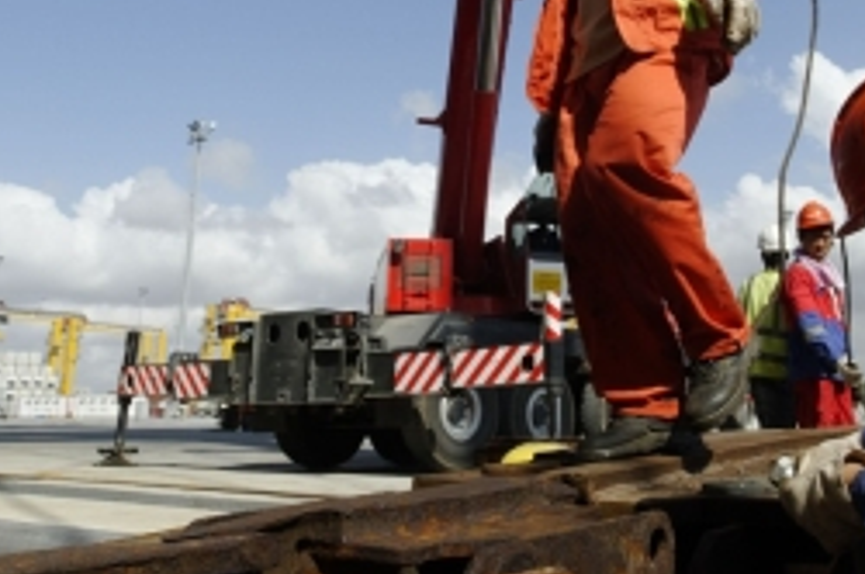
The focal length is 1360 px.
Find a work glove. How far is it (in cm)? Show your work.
Pixel: (825, 492)
Edge pixels: (821, 447), (832, 558)
Apparent size = √((832 - 821)² + (558 - 447)²) = 112 px
Physical size ≈ 15.9 cm
Depth = focal length · physical size / apparent size = 1360 · 15.9 / 112 = 193.1 cm
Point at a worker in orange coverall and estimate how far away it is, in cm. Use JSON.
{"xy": [631, 81], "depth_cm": 288.0}
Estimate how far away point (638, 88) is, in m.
2.864
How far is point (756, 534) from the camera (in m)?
2.222
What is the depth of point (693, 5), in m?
2.946
